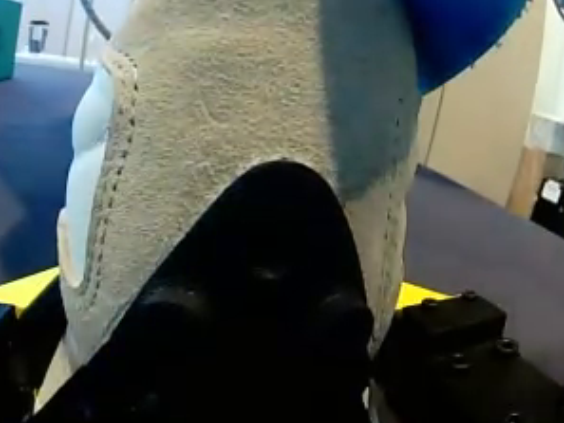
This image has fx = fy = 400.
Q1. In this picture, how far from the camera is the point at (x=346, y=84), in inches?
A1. 2.8 in

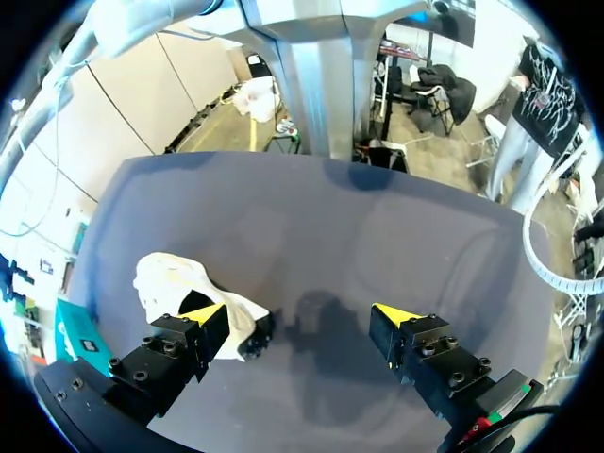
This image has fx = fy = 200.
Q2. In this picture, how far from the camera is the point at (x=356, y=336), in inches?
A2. 9.9 in

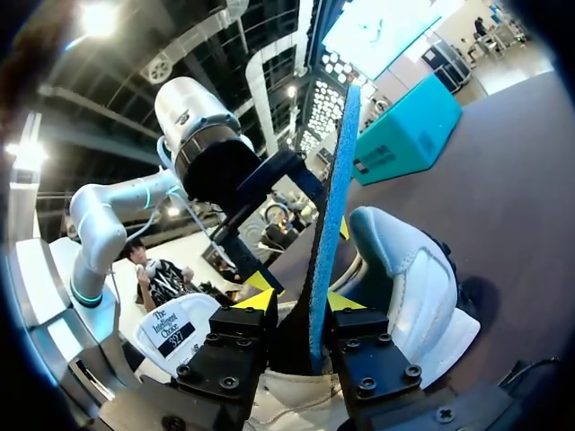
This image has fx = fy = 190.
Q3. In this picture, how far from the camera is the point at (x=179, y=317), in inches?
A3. 4.1 in

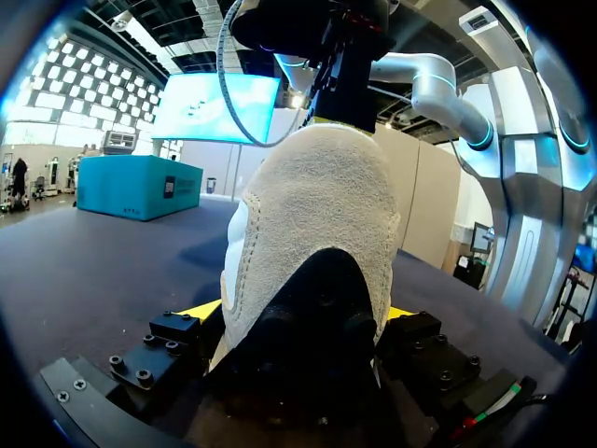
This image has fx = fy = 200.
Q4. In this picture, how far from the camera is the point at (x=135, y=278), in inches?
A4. 5.5 in

